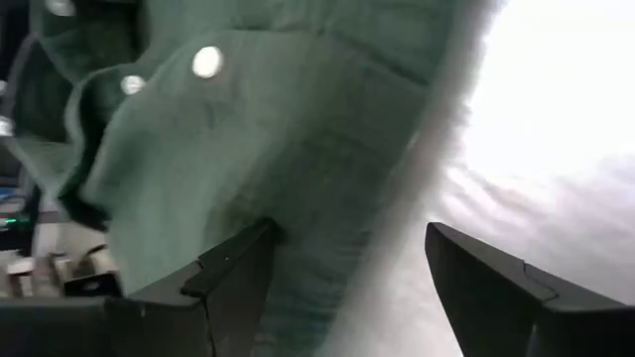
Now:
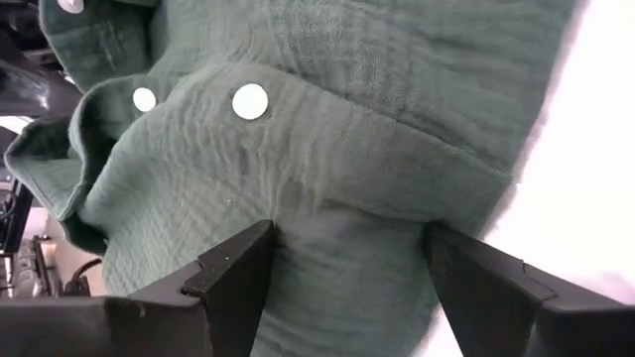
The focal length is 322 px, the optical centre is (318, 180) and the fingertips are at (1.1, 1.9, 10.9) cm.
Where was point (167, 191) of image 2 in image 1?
[158, 162]
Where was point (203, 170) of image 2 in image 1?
[183, 133]
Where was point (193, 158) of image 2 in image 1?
[174, 124]
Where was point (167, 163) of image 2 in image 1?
[154, 134]
